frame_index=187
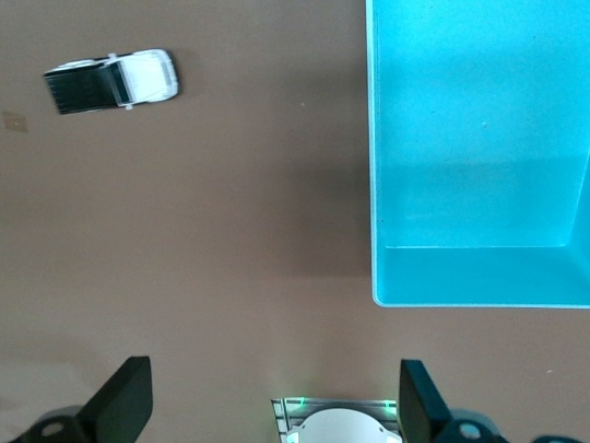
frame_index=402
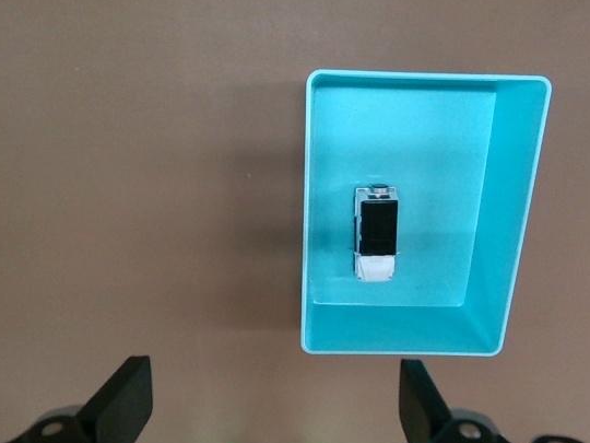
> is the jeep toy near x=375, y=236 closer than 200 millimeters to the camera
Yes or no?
No.
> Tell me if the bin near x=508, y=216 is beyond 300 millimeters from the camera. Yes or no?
Yes.
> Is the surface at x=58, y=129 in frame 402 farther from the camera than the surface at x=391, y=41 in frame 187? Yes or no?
Yes.
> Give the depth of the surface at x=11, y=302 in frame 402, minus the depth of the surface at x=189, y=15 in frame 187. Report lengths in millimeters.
177 millimeters.
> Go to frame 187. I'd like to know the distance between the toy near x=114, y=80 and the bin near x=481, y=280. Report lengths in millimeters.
441 millimeters.
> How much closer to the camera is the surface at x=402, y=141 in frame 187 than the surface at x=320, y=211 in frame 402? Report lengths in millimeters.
97 millimeters.
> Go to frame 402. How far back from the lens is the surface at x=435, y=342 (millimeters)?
511 millimeters.
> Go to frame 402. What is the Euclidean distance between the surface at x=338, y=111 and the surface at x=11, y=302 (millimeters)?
526 millimeters.
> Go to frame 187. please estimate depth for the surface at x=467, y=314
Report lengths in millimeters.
550 millimeters.
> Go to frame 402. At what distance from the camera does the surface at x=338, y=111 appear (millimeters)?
511 millimeters.
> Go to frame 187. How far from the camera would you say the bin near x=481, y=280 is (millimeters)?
449 millimeters.
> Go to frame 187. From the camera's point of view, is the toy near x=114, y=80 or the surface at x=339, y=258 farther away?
The surface at x=339, y=258.
